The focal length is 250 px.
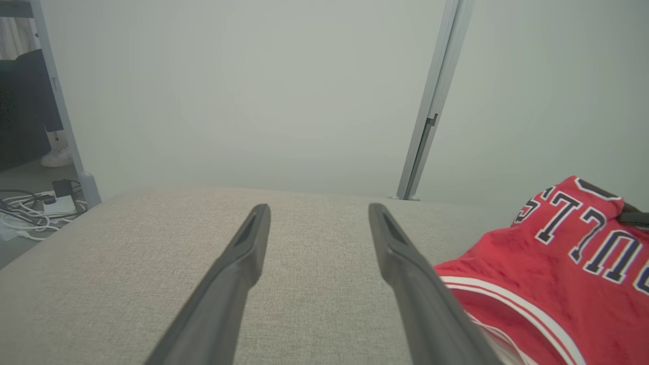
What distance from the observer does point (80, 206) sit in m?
1.016

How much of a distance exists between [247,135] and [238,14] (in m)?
0.297

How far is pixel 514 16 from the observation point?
1.986ft

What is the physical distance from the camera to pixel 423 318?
6.2cm

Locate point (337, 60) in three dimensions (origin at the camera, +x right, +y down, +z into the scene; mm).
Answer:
(33, -349, 643)

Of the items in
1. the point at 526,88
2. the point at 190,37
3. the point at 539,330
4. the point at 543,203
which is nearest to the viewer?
the point at 539,330

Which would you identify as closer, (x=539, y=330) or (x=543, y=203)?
(x=539, y=330)

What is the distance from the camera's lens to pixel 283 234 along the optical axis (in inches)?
13.09

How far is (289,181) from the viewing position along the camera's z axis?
2.571 ft

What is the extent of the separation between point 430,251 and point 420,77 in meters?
0.533

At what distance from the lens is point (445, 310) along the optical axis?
0.202 ft

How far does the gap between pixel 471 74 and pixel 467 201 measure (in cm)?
39.9

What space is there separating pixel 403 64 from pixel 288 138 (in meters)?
0.372

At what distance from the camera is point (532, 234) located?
0.247 meters

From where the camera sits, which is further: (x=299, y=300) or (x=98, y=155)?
(x=98, y=155)

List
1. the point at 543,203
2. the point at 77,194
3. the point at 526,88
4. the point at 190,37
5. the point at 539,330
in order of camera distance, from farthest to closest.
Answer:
1. the point at 77,194
2. the point at 526,88
3. the point at 190,37
4. the point at 543,203
5. the point at 539,330

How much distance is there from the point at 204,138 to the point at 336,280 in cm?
63.2

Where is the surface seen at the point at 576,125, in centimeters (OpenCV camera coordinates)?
(77.6, -21.0, 72.7)

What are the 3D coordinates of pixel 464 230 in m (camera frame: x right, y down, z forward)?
(0.222, 0.059, 0.391)

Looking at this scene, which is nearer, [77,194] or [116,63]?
[116,63]

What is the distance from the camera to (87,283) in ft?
0.777

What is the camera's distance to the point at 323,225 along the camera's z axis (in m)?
0.364

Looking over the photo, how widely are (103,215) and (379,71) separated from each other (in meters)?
0.667
